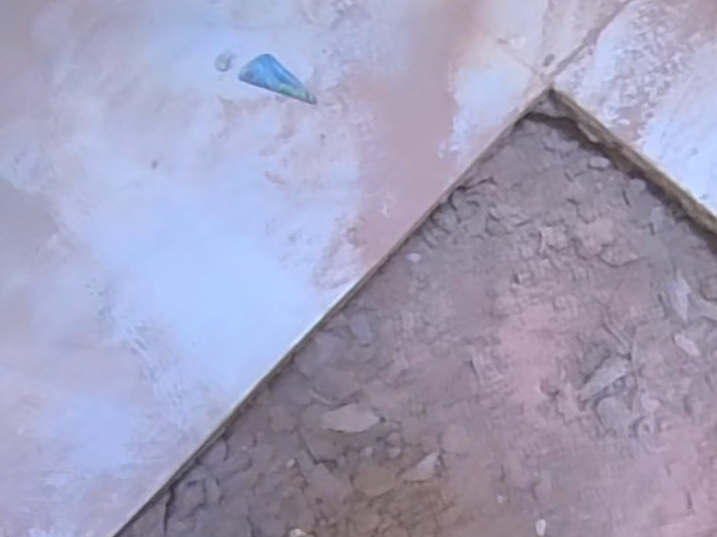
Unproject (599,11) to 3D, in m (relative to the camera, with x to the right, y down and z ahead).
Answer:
(0.174, -0.185, 0.552)

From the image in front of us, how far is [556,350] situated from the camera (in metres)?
0.536

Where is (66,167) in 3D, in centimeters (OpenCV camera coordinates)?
(-20.1, -7.0, 52.8)

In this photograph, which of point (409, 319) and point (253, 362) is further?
point (409, 319)

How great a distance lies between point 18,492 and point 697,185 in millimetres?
484

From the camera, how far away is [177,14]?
0.553m

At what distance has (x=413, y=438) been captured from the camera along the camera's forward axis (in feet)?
1.727

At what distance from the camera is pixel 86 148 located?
531mm

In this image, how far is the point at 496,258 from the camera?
0.557 metres

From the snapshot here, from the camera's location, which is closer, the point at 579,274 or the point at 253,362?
the point at 253,362

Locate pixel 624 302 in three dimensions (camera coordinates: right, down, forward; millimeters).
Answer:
(189, 24, 542)

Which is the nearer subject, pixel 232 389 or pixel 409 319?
pixel 232 389

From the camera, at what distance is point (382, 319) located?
1.798 feet

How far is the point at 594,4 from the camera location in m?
0.552

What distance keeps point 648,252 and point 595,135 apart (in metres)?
0.092

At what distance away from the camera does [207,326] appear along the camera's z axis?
0.500m

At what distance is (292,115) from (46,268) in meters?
0.195

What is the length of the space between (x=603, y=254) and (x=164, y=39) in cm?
34.9

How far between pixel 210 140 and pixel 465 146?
0.177m

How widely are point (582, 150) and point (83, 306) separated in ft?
1.221

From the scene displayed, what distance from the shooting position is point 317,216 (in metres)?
0.517
